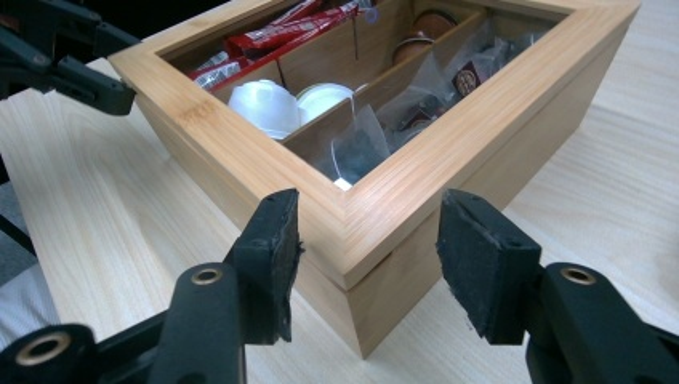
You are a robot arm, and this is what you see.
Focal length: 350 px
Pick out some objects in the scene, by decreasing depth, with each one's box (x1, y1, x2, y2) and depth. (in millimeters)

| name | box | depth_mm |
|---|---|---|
| brown coffee pod | [412, 10, 458, 40] | 269 |
| brown coffee pod | [392, 37, 432, 66] | 253 |
| clear plastic packet | [442, 21, 495, 82] | 239 |
| red snack packet | [189, 58, 250, 90] | 221 |
| clear plastic packet | [508, 30, 548, 62] | 213 |
| clear plastic packet | [376, 54, 456, 154] | 202 |
| clear plastic packet | [452, 38, 509, 98] | 197 |
| clear plastic packet | [330, 106, 389, 186] | 182 |
| wooden box | [110, 0, 639, 357] | 110 |

